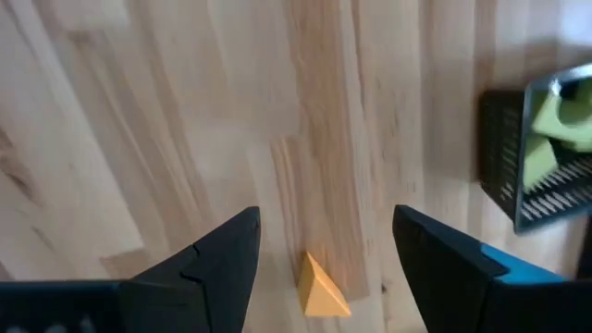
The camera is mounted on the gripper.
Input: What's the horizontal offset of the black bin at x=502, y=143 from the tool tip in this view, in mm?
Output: right 134
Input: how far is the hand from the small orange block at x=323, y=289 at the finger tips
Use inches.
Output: 5.6
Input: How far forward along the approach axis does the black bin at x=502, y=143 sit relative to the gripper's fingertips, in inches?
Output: 4.4
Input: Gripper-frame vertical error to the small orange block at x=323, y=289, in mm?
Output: down 113
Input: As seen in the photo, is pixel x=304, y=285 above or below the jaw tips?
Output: below
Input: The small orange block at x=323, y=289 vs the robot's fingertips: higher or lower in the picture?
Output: lower
